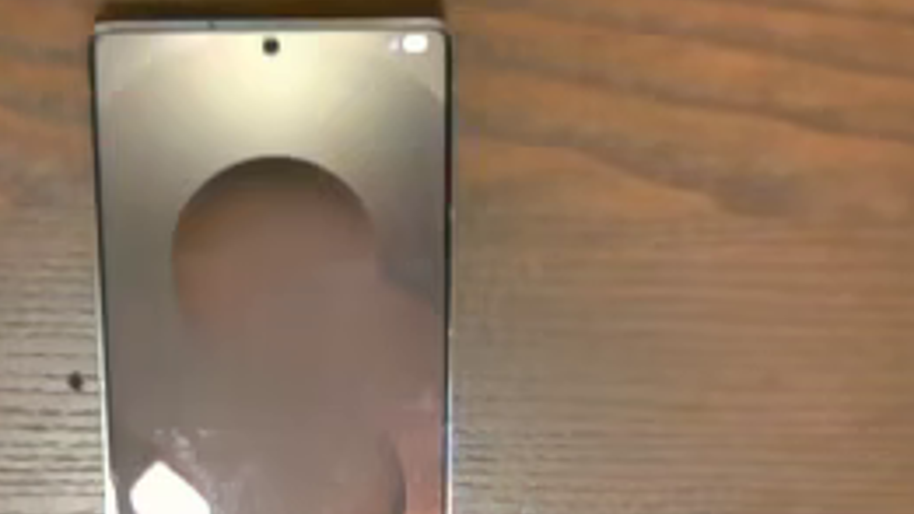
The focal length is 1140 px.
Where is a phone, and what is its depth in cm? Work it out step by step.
Pixel: (267, 110)
Edge pixels: (105, 364), (448, 354)
Span in the image = sqrt((448 - 105)^2 + (364 - 354)^2) = 343 px
Actual span ≈ 7.5 cm
Distance from the camera = focal length * actual span / span in the image = 1140 * 7.5 / 343 = 24.9 cm
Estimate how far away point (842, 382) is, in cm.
26.6
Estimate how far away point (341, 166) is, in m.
0.240
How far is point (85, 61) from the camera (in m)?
0.241
